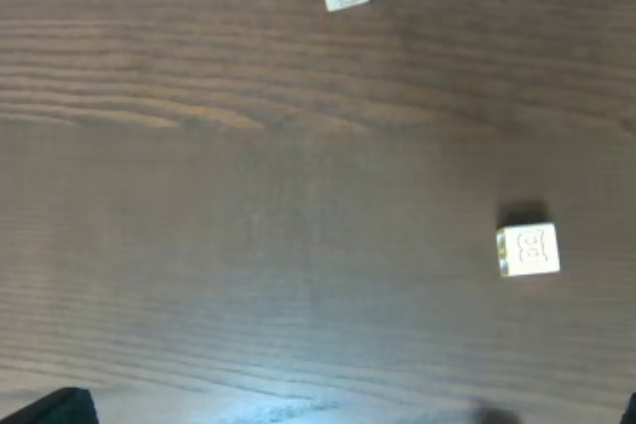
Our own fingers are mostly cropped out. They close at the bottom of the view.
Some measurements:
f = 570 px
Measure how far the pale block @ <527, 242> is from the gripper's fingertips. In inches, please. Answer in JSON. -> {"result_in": 10.5}
